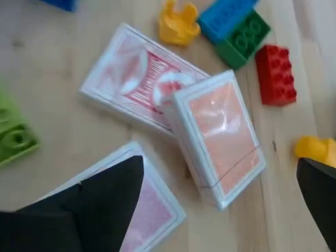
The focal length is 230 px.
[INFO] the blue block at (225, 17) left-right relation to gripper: right
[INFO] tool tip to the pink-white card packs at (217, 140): 57 mm
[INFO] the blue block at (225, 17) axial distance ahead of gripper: 162 mm
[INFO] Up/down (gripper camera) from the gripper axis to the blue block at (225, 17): up
